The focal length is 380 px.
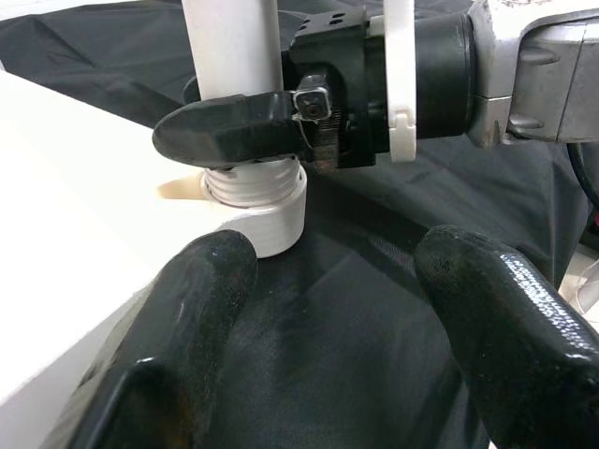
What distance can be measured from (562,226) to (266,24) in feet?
0.675

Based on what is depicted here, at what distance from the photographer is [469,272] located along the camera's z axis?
0.074 m

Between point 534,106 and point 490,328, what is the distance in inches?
3.72

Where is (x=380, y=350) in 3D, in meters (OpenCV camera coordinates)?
(0.032, 0.053, 0.159)

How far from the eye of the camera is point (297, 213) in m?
0.181

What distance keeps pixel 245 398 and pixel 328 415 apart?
32 millimetres

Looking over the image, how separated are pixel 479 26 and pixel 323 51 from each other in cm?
5.1

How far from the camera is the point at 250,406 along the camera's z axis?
14.3cm

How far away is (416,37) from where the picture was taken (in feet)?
0.408

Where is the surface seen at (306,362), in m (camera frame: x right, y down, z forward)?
(0.001, 0.056, 0.154)

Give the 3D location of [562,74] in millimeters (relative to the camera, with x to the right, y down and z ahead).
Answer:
(79, -46, 116)

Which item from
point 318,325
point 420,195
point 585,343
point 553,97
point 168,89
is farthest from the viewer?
point 168,89

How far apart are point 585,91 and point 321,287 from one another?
0.125 metres

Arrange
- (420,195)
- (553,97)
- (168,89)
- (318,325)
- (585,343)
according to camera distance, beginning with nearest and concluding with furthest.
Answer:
(585,343) → (553,97) → (318,325) → (420,195) → (168,89)

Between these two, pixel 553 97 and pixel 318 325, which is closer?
pixel 553 97

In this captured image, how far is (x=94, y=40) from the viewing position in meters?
0.370

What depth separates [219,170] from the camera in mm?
153

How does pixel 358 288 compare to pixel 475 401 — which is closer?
pixel 475 401

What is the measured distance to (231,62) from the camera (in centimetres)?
13.0

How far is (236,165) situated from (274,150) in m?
0.019

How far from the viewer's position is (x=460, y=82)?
12.8cm

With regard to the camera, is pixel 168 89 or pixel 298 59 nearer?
pixel 298 59

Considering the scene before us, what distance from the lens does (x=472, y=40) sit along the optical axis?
0.124m
